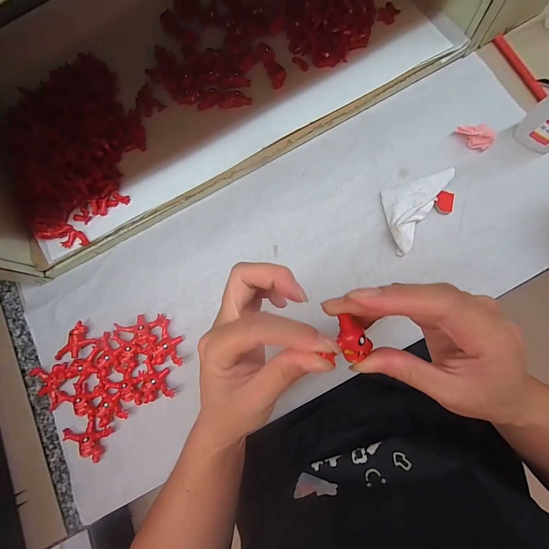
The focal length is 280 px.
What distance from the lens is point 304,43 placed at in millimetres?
332

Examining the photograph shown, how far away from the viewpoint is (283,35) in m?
0.337

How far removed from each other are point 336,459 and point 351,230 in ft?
0.743

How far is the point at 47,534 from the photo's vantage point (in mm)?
288

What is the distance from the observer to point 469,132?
30.2 cm

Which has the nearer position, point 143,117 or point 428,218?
point 428,218

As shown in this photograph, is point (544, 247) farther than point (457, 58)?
No

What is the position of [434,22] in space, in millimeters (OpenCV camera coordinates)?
(185, -291, 326)

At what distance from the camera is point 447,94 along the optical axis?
328mm

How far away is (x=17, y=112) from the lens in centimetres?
34.4

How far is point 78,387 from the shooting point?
298 mm

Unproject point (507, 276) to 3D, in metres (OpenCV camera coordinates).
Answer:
(0.227, 0.002, 0.275)

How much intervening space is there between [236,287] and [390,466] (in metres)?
0.209

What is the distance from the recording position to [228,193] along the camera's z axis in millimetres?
331

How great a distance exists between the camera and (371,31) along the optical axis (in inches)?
12.85

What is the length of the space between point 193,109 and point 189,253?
0.576 feet

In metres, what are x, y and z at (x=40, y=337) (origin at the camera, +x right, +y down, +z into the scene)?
(-0.268, 0.072, 0.323)

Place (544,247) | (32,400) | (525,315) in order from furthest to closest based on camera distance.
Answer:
(525,315) > (32,400) > (544,247)

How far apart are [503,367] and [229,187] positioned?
29.5 cm

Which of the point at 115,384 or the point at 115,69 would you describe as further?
the point at 115,69

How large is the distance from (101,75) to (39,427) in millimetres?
416

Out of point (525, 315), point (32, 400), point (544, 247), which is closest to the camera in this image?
point (544, 247)

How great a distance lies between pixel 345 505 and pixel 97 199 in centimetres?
38.0
